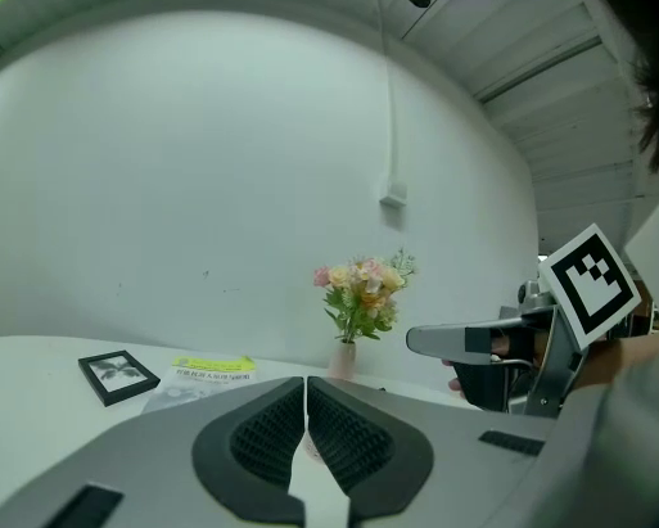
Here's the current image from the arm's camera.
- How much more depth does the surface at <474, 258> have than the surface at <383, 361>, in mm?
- 249 millimeters
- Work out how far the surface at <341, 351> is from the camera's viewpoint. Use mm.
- 399 millimeters
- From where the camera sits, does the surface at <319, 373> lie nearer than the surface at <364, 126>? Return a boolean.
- True
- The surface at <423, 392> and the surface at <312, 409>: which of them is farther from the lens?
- The surface at <423, 392>
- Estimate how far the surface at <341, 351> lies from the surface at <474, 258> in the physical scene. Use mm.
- 920 millimeters
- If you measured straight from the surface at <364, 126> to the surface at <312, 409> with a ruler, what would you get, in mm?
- 862 millimeters
